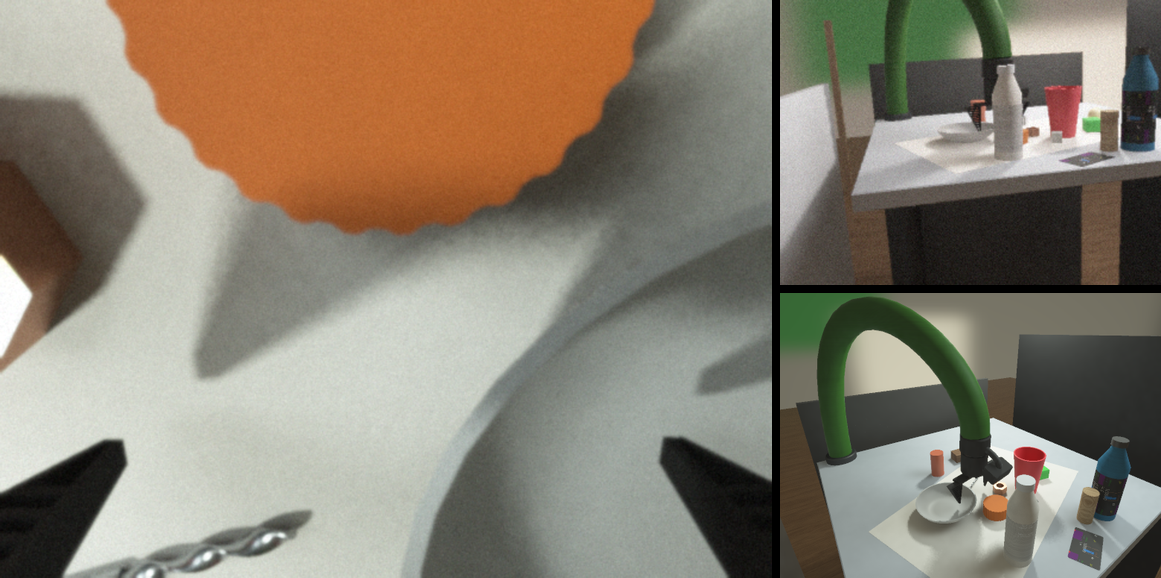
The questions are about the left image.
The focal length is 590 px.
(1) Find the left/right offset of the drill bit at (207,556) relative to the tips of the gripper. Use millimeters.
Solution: Around 39 mm left.
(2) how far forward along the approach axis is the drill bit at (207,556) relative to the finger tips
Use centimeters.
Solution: 1.3 cm more.
